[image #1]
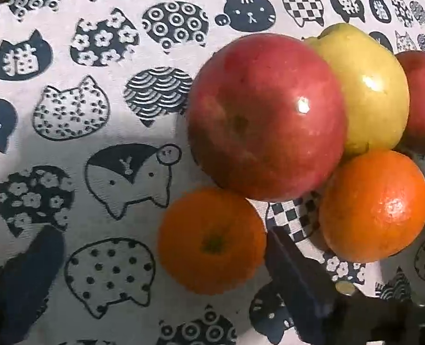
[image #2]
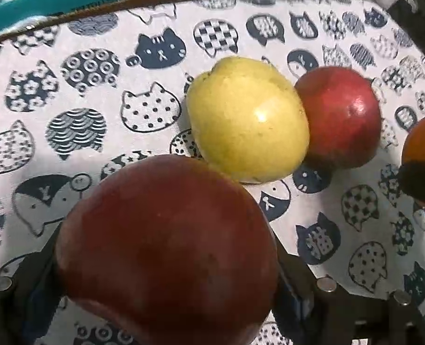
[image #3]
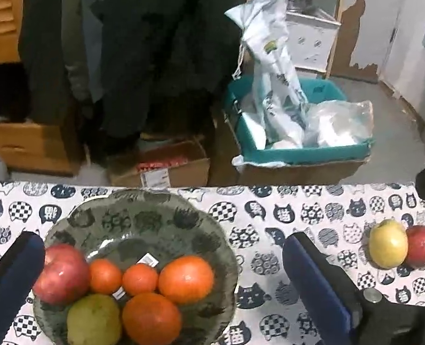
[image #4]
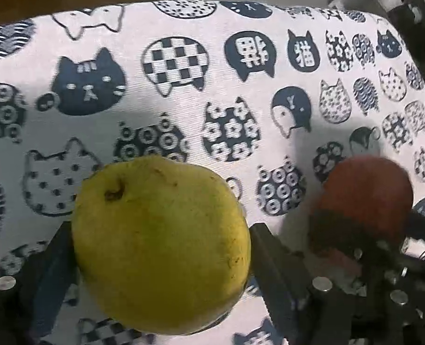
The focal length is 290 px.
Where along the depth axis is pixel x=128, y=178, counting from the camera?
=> 3.5 in
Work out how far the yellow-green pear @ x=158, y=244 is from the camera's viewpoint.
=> 3.2 in
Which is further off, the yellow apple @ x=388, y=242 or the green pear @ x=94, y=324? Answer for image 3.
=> the yellow apple
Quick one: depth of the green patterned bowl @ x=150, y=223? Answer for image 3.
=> 15.7 in
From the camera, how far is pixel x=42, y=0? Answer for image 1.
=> 5.3 in
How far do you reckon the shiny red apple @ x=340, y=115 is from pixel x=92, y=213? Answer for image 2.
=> 6.1 in
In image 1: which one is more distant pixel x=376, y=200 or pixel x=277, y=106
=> pixel x=376, y=200
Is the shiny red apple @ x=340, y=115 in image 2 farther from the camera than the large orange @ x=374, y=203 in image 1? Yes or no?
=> yes
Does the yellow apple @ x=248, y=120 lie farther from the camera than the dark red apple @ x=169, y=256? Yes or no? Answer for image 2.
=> yes
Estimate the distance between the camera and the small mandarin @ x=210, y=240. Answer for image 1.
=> 4.0 in
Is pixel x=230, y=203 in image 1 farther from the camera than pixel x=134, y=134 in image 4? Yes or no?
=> no
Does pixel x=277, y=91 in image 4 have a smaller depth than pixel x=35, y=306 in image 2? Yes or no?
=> no
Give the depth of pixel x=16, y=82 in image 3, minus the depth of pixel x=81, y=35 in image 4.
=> 23.9 in
